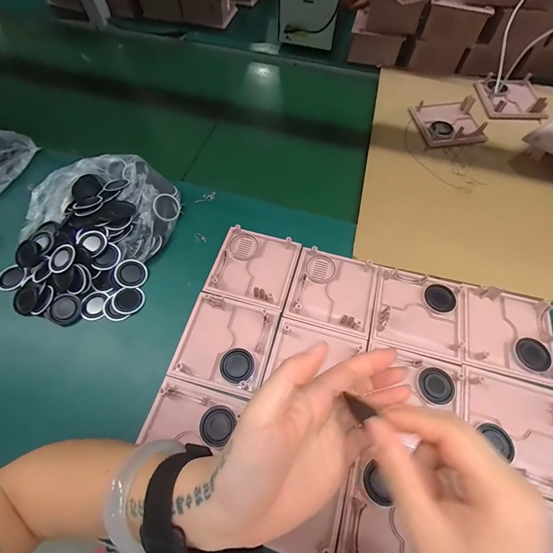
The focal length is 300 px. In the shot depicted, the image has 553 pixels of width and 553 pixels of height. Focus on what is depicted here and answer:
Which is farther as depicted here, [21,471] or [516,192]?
[516,192]

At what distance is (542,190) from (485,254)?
0.172 meters

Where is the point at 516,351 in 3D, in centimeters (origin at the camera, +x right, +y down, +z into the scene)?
(28.6, 9.0, 35.8)

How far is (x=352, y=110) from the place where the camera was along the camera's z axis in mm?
589

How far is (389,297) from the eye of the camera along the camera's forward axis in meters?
0.393

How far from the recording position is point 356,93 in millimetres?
613

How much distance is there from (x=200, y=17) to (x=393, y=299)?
0.857 meters

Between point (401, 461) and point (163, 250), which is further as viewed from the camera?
point (163, 250)

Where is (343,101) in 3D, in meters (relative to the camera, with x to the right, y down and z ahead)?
(0.137, -0.354, 0.608)

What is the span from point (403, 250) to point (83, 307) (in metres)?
0.442

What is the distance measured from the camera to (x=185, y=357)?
35.6 centimetres

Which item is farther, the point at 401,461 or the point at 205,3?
the point at 205,3

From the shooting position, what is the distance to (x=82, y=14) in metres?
0.784

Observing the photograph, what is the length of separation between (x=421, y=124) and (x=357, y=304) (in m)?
0.384

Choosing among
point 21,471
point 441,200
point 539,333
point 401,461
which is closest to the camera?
point 401,461

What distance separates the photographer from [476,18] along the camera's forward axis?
56.4 centimetres

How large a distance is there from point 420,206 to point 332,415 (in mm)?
372

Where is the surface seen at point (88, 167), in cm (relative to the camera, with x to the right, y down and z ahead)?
(-28.1, -16.4, 45.0)

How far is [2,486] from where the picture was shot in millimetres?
232

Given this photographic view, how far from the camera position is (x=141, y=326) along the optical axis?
15.24 inches

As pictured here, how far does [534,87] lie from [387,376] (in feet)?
2.347

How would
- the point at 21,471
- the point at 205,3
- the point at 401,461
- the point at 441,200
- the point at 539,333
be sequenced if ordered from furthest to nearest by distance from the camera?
the point at 205,3, the point at 441,200, the point at 539,333, the point at 21,471, the point at 401,461

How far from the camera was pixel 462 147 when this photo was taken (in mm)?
529
